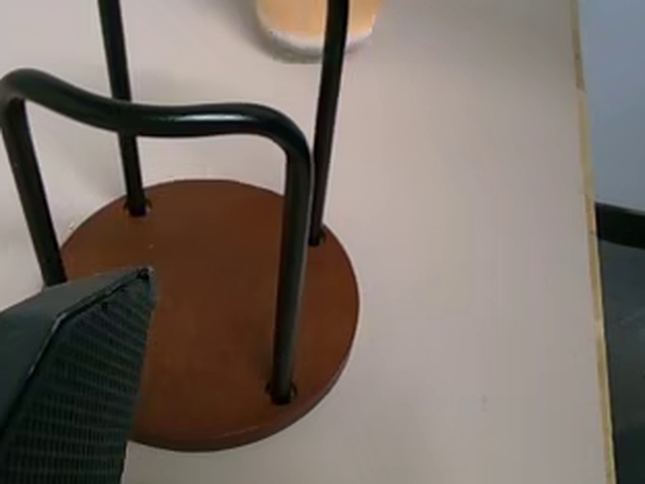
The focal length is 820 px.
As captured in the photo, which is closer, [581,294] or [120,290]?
[120,290]

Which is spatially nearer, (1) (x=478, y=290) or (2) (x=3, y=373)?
(2) (x=3, y=373)

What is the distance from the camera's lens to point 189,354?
25.6 cm

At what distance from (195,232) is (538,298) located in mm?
124

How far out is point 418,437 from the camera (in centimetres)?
25.5

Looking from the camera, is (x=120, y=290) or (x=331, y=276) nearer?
(x=120, y=290)

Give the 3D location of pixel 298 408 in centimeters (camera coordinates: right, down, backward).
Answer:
(-0.7, 5.1, -24.8)

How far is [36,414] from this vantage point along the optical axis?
0.226 feet

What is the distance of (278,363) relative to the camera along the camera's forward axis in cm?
23.3

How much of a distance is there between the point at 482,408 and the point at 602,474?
42 mm

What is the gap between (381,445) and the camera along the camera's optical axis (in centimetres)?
25.2

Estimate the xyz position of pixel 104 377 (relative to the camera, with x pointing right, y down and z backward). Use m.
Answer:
(-0.023, 0.014, -0.086)

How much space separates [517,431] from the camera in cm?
25.8

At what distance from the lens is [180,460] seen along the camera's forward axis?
0.244 metres

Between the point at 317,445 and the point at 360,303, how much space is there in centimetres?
5.5

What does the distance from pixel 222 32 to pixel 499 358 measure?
0.630 feet

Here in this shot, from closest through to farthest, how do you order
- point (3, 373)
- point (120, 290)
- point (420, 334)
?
point (3, 373), point (120, 290), point (420, 334)

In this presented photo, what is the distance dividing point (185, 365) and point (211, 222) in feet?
0.188

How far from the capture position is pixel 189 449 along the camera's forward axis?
0.798 feet

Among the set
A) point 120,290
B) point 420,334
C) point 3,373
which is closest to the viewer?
point 3,373

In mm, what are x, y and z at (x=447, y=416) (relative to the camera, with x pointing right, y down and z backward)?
(40, 56, -259)

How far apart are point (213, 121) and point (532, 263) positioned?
0.175 m

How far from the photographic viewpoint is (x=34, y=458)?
0.069 meters
